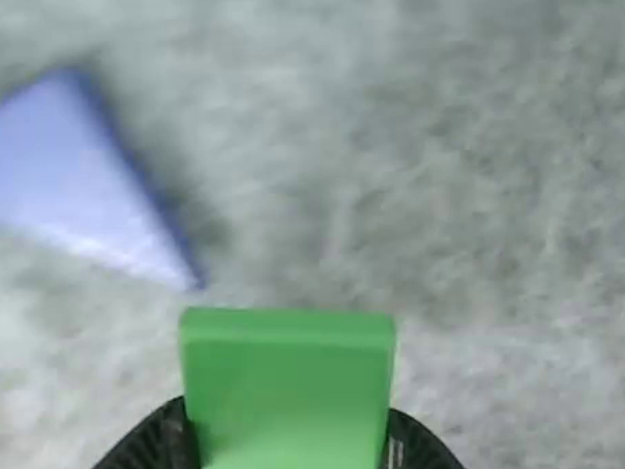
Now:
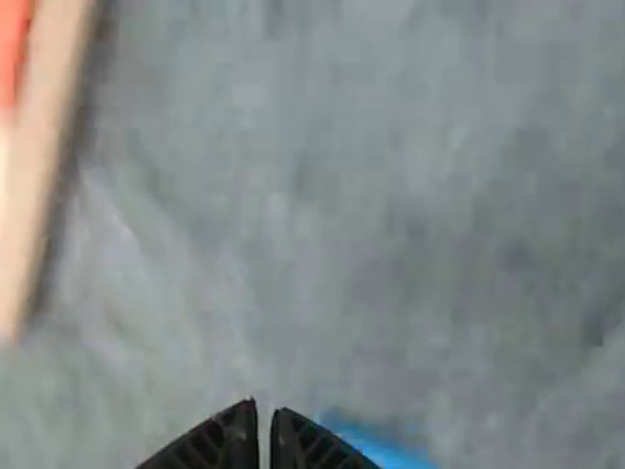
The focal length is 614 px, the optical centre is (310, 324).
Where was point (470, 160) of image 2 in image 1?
hidden
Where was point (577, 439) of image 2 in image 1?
out of view
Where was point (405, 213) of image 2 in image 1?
hidden
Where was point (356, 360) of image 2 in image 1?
out of view
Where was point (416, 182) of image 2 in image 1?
hidden
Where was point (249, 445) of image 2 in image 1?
on the gripper
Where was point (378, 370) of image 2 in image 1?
out of view
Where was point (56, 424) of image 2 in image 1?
out of view
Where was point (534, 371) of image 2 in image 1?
out of view
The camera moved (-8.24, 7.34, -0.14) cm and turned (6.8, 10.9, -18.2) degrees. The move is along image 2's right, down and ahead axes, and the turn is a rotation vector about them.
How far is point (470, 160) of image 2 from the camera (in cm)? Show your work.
Match in image 1: hidden, so can't triangulate
Estimated depth ≈ 14.9 cm
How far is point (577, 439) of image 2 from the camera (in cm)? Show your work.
Match in image 1: out of view, so can't triangulate
Estimated depth ≈ 17.6 cm
